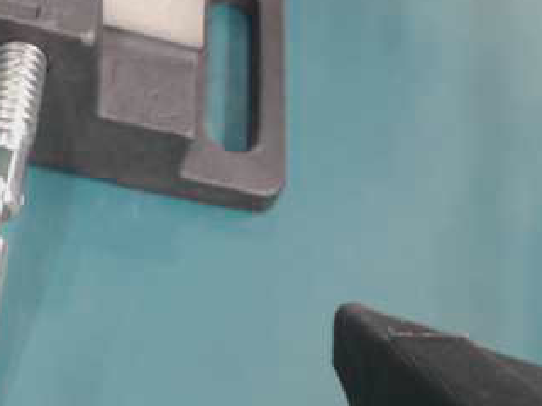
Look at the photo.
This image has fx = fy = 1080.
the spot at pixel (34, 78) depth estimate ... 25cm
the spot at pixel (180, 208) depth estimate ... 30cm
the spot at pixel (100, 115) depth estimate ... 27cm
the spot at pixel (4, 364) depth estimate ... 25cm
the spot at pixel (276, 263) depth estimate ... 30cm
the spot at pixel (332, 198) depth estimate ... 32cm
